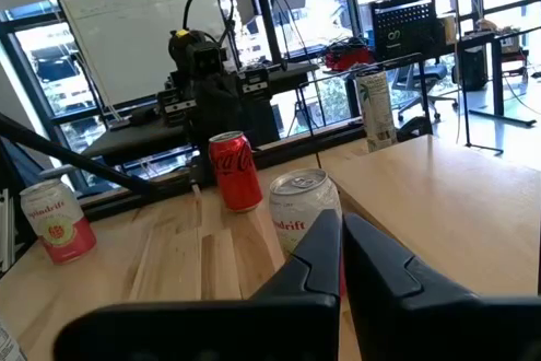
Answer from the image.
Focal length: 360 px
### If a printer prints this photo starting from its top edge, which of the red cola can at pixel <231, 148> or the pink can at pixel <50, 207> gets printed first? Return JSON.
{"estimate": "the red cola can"}

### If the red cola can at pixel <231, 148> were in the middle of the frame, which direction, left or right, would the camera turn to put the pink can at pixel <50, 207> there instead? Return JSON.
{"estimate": "left"}

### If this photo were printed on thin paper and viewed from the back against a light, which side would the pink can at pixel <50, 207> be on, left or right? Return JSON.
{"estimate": "right"}

